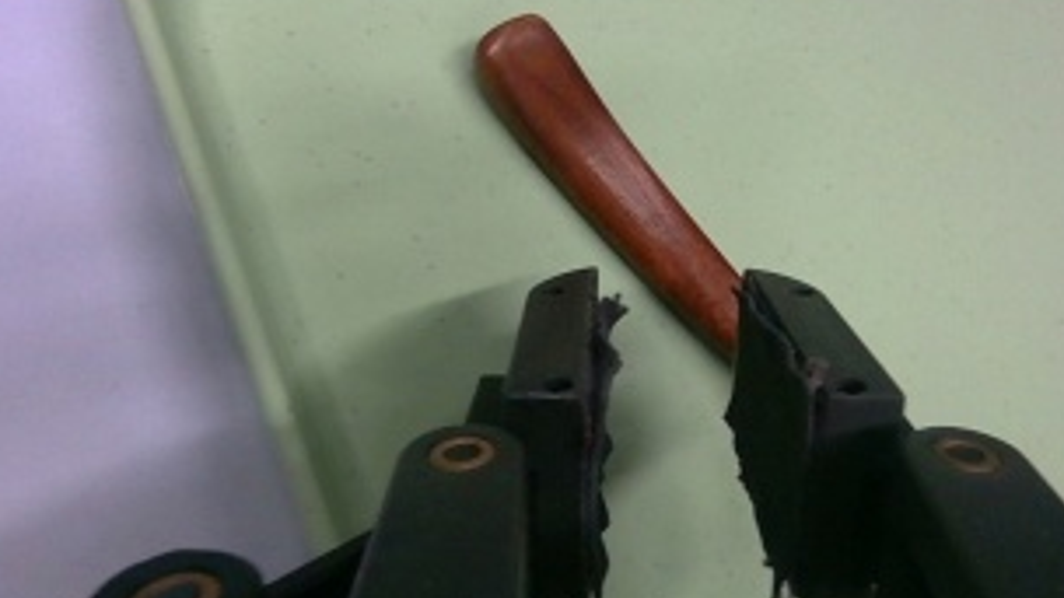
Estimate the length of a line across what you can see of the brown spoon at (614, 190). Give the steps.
Actual size ≈ 1.3 cm
Endpoints: (586, 212), (648, 166)
Size in pixels = √((648 − 586)² + (212 − 166)²) = 77 px
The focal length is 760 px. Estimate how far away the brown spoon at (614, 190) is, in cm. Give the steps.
Distance from the camera = focal length × actual size ÷ size in pixels = 760 × 1.3 ÷ 77 = 12.8 cm
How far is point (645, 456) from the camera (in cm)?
11.9
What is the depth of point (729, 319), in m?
0.128
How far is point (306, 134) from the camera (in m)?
0.116
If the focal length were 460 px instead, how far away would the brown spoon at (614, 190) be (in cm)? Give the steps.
Distance from the camera = focal length × actual size ÷ size in pixels = 460 × 1.3 ÷ 77 = 7.8 cm
